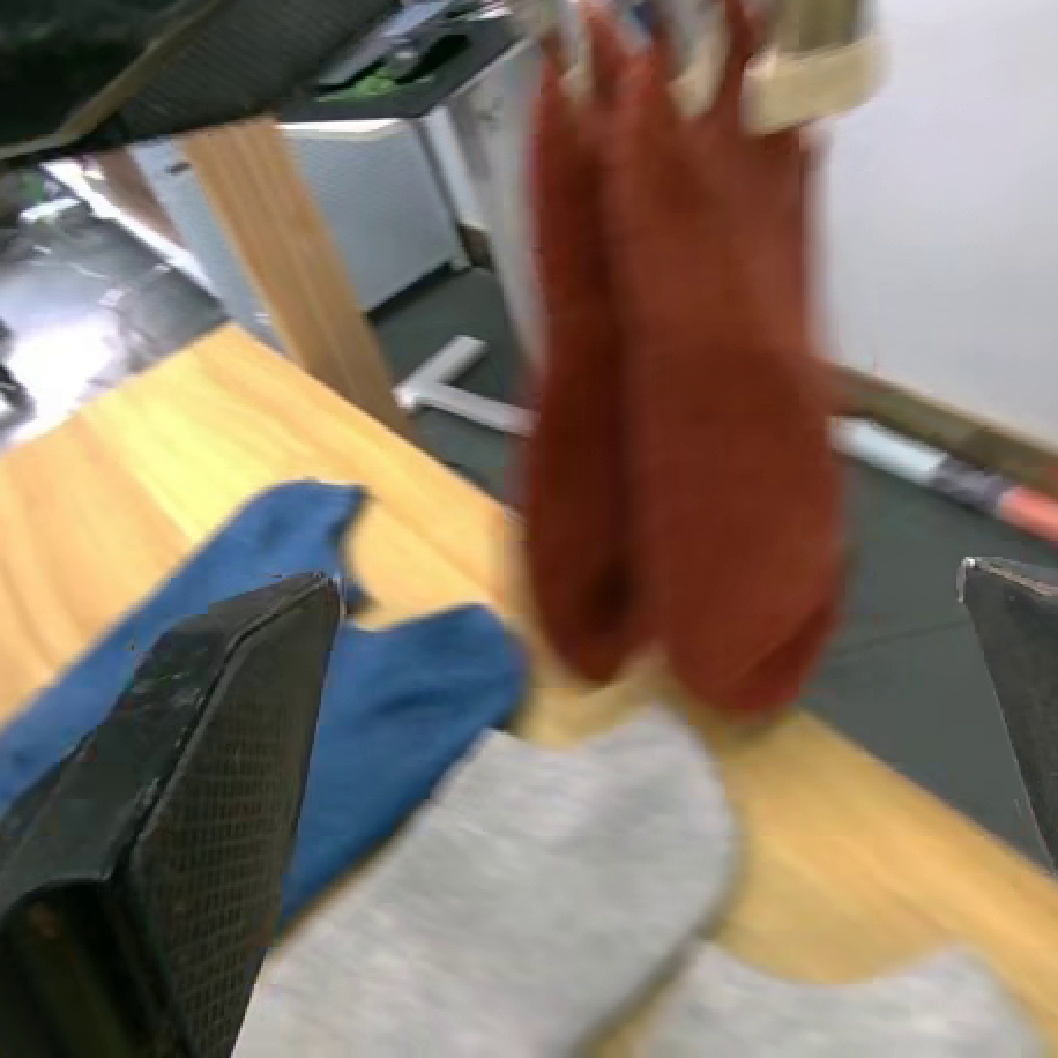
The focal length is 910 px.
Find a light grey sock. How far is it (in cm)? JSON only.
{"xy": [934, 1010], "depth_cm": 22.9}
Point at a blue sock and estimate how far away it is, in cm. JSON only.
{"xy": [416, 687], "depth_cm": 33.4}
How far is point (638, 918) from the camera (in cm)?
26.2
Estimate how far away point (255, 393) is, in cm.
53.3
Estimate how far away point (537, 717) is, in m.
0.322
